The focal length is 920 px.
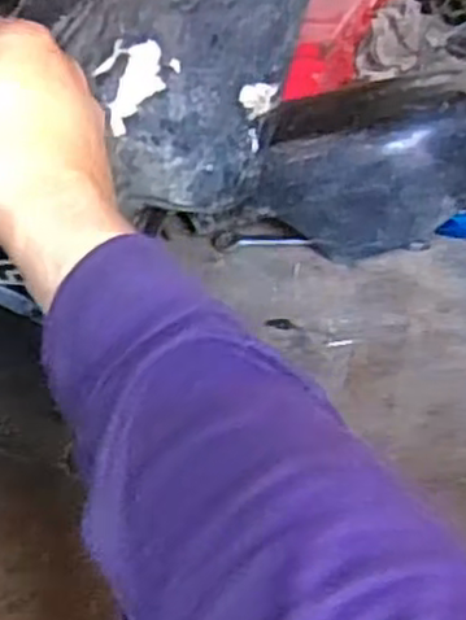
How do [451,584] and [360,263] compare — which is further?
[360,263]

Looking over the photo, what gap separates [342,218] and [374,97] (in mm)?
93

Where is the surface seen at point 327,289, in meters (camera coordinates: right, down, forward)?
(0.069, -0.014, 0.665)

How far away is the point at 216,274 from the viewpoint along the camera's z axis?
70.0cm

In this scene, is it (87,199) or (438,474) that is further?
(438,474)

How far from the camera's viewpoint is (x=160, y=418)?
30.4 cm

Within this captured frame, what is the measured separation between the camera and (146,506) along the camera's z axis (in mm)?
296

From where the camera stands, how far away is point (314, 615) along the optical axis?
0.826ft

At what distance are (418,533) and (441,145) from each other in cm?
41.3

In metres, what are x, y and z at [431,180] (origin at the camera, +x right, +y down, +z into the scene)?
(0.139, -0.090, 0.646)

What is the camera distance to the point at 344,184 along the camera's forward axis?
66.5cm

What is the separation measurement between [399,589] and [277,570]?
3.5 cm

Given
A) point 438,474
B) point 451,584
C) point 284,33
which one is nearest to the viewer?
point 451,584

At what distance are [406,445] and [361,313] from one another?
0.482ft

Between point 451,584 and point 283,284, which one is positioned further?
point 283,284

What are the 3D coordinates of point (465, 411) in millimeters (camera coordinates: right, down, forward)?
(134, 59, 527)

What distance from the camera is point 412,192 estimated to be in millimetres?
655

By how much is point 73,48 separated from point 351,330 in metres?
0.278

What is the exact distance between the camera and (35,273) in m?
0.353

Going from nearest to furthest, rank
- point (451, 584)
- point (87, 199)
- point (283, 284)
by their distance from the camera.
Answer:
point (451, 584), point (87, 199), point (283, 284)

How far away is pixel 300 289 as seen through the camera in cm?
66.8

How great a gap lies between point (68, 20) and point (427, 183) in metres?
0.308

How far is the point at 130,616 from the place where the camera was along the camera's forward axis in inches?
11.52
